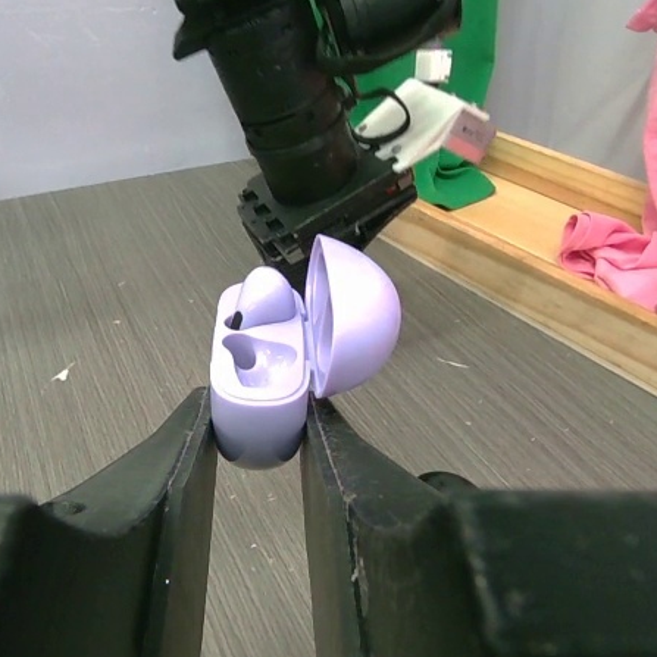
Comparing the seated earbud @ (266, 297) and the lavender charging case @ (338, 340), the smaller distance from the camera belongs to the lavender charging case.
